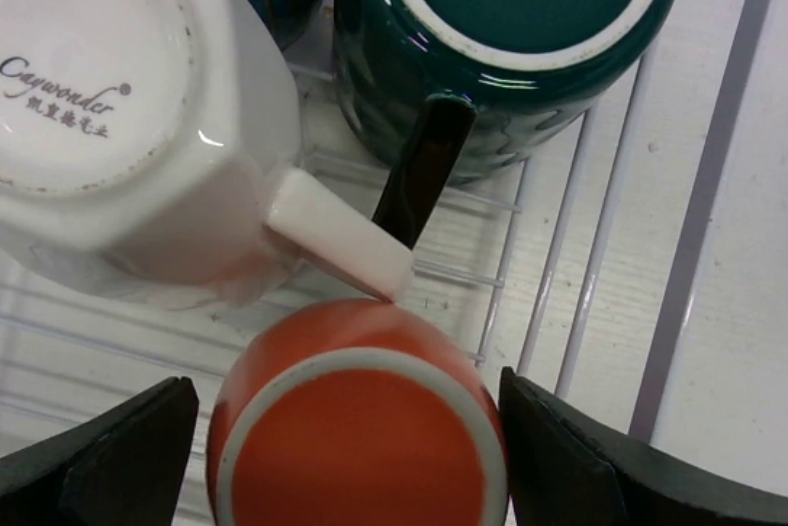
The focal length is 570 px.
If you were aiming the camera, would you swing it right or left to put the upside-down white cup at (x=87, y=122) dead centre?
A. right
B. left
B
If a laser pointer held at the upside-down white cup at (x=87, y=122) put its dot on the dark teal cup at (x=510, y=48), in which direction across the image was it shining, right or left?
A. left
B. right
B
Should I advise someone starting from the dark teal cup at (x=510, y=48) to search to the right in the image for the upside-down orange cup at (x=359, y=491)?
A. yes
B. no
B
